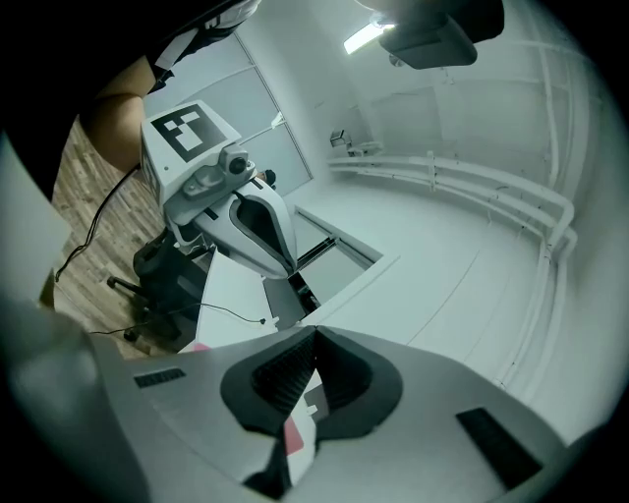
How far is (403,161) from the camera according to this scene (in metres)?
1.38

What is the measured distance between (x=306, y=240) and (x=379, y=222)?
97.7 cm

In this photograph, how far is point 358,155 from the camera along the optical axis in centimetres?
215.5

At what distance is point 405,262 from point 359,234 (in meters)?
0.55

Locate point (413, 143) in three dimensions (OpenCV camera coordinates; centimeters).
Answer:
(147.4, -160.8, 166.4)

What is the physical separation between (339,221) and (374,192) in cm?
76.9

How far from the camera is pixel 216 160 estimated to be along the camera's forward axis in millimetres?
104

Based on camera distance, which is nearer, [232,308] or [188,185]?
[188,185]

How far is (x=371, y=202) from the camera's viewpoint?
177.7cm

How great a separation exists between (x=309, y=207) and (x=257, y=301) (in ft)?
5.82

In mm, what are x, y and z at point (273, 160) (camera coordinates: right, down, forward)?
(-671, -1557, 2242)

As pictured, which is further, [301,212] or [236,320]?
[301,212]

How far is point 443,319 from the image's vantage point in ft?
2.17

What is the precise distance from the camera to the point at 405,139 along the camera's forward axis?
1719 millimetres

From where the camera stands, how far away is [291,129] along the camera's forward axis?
82.42 inches

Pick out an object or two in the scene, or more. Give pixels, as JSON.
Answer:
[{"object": "office chair", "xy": [158, 276]}]

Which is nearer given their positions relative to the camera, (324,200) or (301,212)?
(324,200)

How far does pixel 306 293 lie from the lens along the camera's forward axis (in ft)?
4.74
